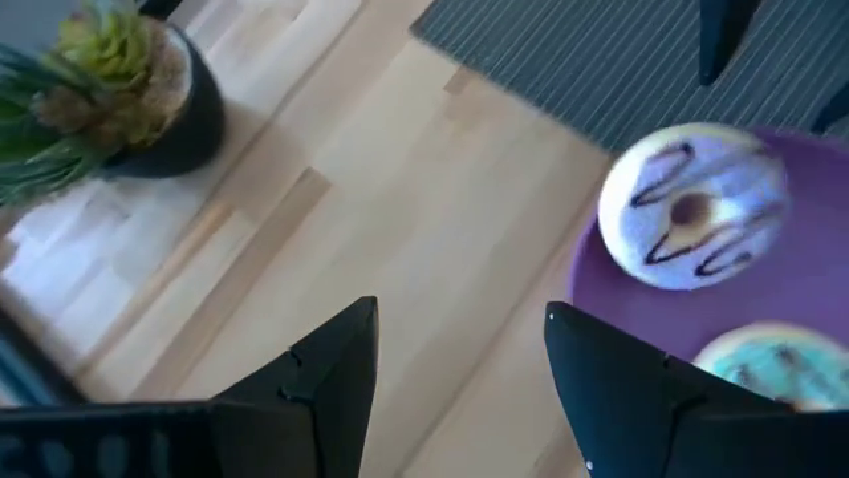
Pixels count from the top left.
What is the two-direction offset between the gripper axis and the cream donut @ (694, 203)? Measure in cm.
right by 12.3 cm, up by 0.1 cm
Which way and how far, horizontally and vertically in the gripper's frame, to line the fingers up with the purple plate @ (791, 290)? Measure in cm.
right by 19.2 cm, down by 5.0 cm
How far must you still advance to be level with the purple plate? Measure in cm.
11.8 cm
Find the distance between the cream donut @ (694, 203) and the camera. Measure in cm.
21.3 cm
